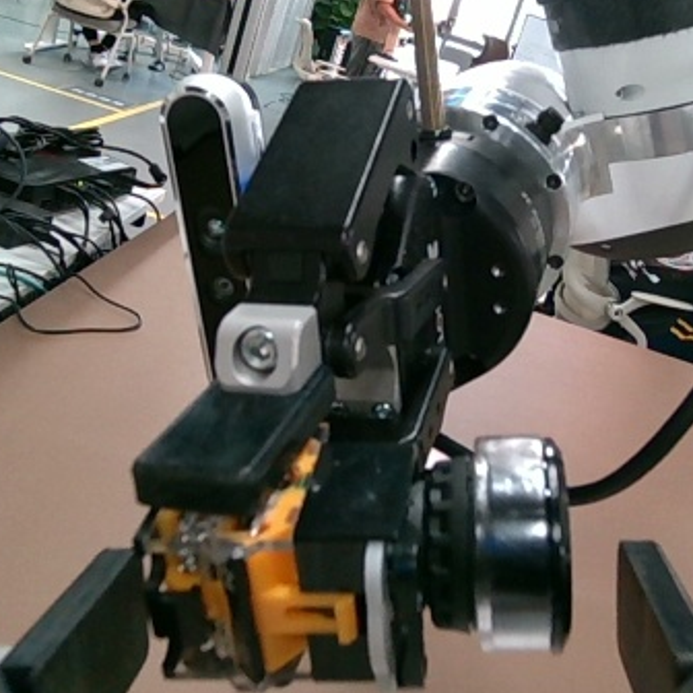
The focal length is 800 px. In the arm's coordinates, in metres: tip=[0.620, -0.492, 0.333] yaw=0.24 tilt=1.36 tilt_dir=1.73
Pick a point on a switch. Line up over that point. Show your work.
Switch: at (267, 590)
Going straight down, the gripper lands at: (387, 560)
Offset right in the image ≈ -0.021 m
Offset up in the image ≈ -0.011 m
Image right, in the arm's axes = (cos(yaw), sin(yaw)) = (cos(0.24), sin(0.24)) = (0.971, 0.238)
Image up, in the arm's axes = (-sin(yaw), cos(yaw)) = (-0.238, 0.971)
Move = offset right × image right + offset up × image up = -0.021 × (0.971, 0.238) + (-0.011) × (-0.238, 0.971) = (-0.018, -0.016) m
Target = tip + move = (0.620, -0.492) + (-0.018, -0.016) = (0.602, -0.508) m
Length of the move = √((-0.018)² + (-0.016)²) = 0.024 m
Lined up to begin with (within 0.02 m)? 0.024 ≥ 0.02, so no
